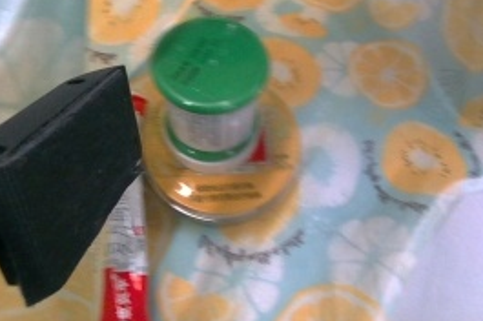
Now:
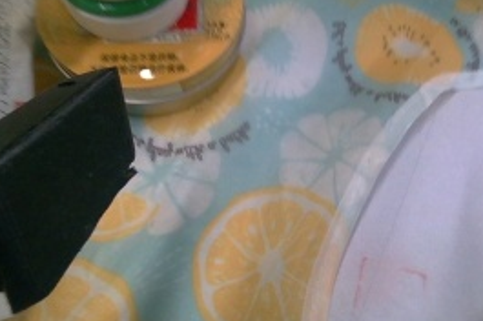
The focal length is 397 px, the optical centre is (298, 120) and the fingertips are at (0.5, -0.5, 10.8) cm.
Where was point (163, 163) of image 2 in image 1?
[238, 267]
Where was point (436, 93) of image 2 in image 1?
[449, 202]
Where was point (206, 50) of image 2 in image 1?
[274, 178]
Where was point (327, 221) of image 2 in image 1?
[372, 315]
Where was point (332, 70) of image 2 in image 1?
[365, 180]
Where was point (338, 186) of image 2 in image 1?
[378, 285]
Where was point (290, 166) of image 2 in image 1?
[338, 267]
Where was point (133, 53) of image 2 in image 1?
[221, 184]
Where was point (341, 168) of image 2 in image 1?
[380, 270]
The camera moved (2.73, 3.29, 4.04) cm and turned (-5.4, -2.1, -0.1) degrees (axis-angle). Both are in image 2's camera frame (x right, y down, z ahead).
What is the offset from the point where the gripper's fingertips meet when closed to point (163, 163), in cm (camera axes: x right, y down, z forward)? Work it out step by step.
Match in image 1: (238, 267)
Lens distortion: small
Corrected for the turn = (238, 267) rotated by (5.4, 2.1, 0.1) degrees = (254, 225)
Parallax in x = 254 - 163 = 91 px
Pixels from centre = 254 - 298 = -44 px
Depth = (focal length * move right - pixels from centre * move ahead) / parallax = (397 * 2.73 - (-44) * 4.04) / 91 = (1083.81 - (-177.76)) / 91 = 1261.57 / 91 = 13.9 cm
Right of the camera = (x - centre x) * depth / focal length = (163 - 298) * 13.9 / 397 = -4.7 cm
Down from the camera = (y - centre y) * depth / focal length = (163 - 120) * 13.9 / 397 = 1.5 cm
Offset = (right, down, depth) - fingertips = (-4.7, 1.5, 13.9) - (0.5, -0.5, 10.8) = (-5.2, 2.0, 3.1) cm
Between the fingers? no
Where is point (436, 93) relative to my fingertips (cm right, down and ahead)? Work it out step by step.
Match in image 1: (449, 202)
Lens distortion: small
Corrected for the turn = (449, 202) rotated by (5.4, 2.1, 0.1) degrees = (463, 165)
Parallax in y = 165 - 93 = 72 px
Pixels from centre = 165 - 120 = 45 px
Depth = (focal length * move down - pixels from centre * move ahead) / parallax = (397 * 3.29 - 45 * 4.04) / 72 = (1306.13 - 181.8) / 72 = 1124.33 / 72 = 15.6 cm
Right of the camera = (x - centre x) * depth / focal length = (436 - 298) * 15.6 / 397 = 5.4 cm
Down from the camera = (y - centre y) * depth / focal length = (93 - 120) * 15.6 / 397 = -1.1 cm
Offset = (right, down, depth) - fingertips = (5.4, -1.1, 15.6) - (0.5, -0.5, 10.8) = (4.9, -0.6, 4.8) cm
Between the fingers? no
